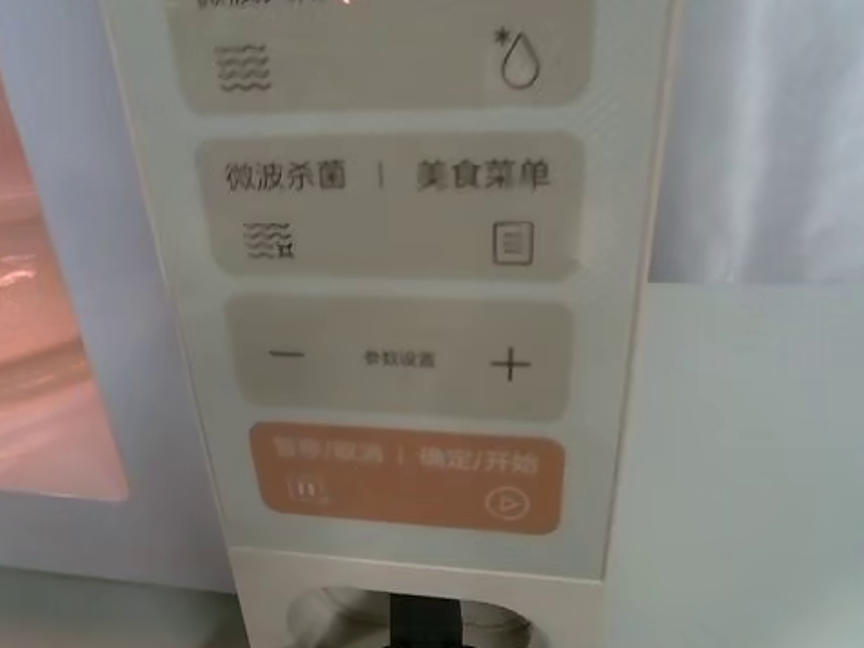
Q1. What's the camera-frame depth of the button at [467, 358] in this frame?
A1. 119 mm

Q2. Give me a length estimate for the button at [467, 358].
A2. 58 mm

